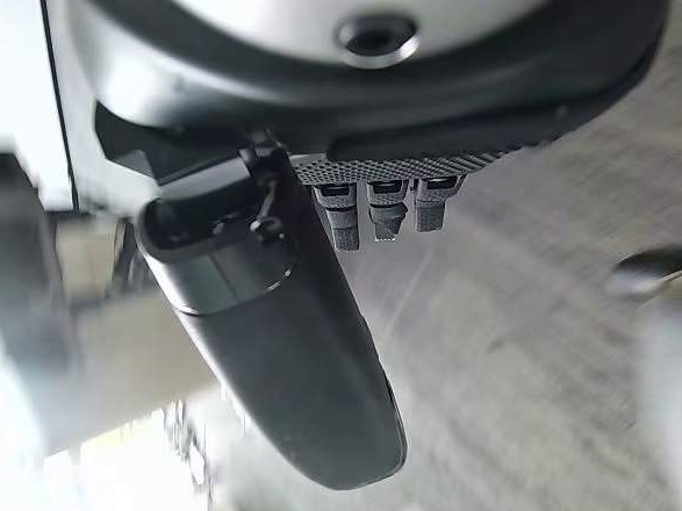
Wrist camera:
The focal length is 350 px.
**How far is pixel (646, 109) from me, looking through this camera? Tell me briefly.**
Pixel (646, 109) is at a depth of 45.0 centimetres.

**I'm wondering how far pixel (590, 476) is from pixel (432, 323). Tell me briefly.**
The distance of pixel (432, 323) from pixel (590, 476) is about 36.3 centimetres.

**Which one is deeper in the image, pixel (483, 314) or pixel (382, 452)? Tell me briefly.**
Measured from the camera, the farther of pixel (382, 452) and pixel (483, 314) is pixel (483, 314).

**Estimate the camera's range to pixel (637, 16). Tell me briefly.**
From where the picture was taken, pixel (637, 16) is about 4.4 centimetres away.

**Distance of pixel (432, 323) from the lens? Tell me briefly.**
Pixel (432, 323) lies at roughly 74.0 centimetres from the camera.

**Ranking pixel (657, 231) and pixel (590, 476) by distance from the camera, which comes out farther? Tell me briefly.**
Of pixel (657, 231) and pixel (590, 476), the more remote from the camera is pixel (590, 476).

